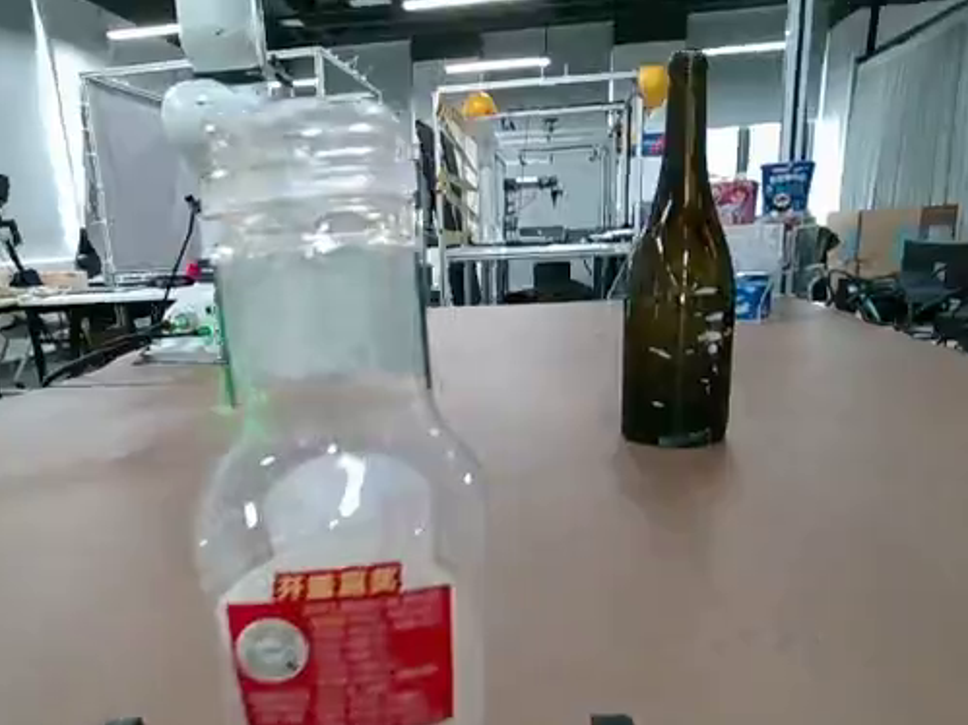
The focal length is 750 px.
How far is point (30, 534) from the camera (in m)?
0.484
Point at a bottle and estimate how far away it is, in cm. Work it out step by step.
Position in the image: (679, 283)
Opposite edges: (673, 447), (693, 50)
Size in pixels = sqrt((693 - 673)**2 + (447 - 50)**2) = 398 px
True size ~ 29.5 cm
Distance from the camera = focal length * true size / size in pixels = 750 * 29.5 / 398 = 55.6 cm
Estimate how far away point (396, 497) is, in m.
0.143
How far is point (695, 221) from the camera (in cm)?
56.9
